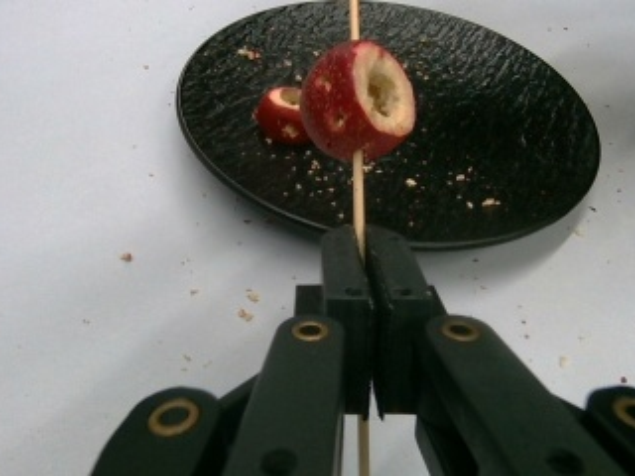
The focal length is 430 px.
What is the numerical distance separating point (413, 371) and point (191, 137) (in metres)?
0.143

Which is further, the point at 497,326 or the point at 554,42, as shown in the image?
the point at 554,42

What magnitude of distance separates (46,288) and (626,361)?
215 mm

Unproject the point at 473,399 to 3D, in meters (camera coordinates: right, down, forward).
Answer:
(0.020, 0.021, 0.055)

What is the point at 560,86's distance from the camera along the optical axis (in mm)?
235

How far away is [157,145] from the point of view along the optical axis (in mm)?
213

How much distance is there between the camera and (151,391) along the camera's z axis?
138mm

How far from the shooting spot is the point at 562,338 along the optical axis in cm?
16.1

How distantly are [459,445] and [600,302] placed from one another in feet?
0.467

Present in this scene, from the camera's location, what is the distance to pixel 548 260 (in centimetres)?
18.4

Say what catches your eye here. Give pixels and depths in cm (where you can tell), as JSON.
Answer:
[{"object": "black plate", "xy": [508, 149], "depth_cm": 21.3}, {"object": "wooden skewer", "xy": [356, 195]}]

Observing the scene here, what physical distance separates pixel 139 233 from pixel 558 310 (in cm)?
17.1

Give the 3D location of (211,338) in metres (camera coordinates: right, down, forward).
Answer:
(-0.037, 0.035, 0.150)

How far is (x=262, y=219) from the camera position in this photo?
7.37 inches

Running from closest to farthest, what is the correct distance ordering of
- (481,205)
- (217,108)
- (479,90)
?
(481,205) → (217,108) → (479,90)

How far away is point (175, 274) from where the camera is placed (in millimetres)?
166

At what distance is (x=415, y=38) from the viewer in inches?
10.75

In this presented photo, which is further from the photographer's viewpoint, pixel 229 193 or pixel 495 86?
pixel 495 86
